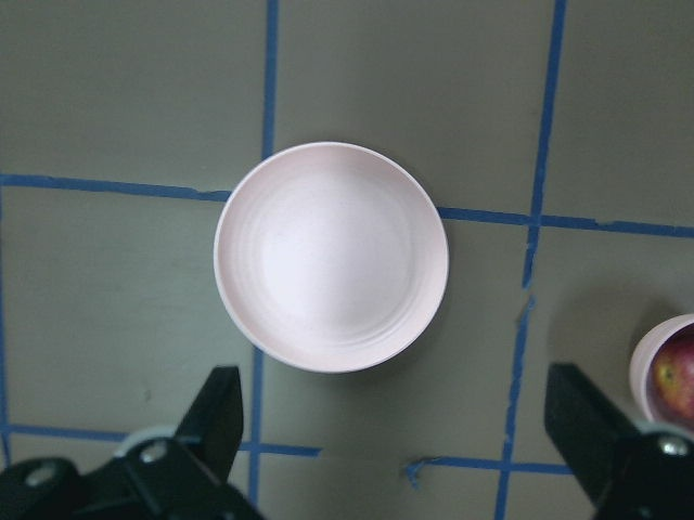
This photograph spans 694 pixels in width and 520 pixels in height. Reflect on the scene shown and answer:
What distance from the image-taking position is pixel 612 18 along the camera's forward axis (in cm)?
43.4

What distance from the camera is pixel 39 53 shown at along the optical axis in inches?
17.16

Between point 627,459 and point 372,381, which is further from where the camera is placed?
point 372,381

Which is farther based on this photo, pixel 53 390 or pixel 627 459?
pixel 53 390

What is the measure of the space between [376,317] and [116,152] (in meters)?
0.27

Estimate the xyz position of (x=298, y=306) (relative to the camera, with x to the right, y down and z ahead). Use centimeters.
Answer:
(-5.2, 4.3, 45.9)

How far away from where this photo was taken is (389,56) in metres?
0.44

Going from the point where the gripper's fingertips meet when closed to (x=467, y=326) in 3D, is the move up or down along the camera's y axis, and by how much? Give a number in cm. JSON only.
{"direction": "down", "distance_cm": 2.5}

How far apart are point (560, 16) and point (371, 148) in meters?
0.20

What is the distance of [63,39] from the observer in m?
0.43

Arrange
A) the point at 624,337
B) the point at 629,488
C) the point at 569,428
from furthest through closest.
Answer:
the point at 624,337 > the point at 569,428 > the point at 629,488

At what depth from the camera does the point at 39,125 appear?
444mm

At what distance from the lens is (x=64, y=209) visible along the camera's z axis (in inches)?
17.89

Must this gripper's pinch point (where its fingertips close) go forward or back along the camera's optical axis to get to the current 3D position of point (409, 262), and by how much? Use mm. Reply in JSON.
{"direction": "forward", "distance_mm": 294}

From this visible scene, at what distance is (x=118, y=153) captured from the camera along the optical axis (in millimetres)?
448

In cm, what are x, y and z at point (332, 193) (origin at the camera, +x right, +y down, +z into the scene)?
(-2.1, -5.7, 44.6)

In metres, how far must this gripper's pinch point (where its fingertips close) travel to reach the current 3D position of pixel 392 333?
0.30

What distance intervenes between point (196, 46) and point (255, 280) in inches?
8.21

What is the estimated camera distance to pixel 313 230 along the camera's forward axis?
451mm

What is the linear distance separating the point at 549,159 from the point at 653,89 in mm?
108

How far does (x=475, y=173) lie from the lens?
0.45 meters

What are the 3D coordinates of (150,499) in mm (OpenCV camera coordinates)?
(-35, 42, 87)

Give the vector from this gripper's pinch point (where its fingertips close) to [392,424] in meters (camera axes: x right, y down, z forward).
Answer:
(0.023, 0.120, 0.324)

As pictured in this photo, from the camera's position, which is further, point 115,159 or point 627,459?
point 115,159

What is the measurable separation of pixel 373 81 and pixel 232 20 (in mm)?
131

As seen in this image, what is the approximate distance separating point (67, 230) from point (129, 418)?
0.19 meters

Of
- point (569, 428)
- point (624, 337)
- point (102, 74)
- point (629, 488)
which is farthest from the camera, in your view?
point (624, 337)
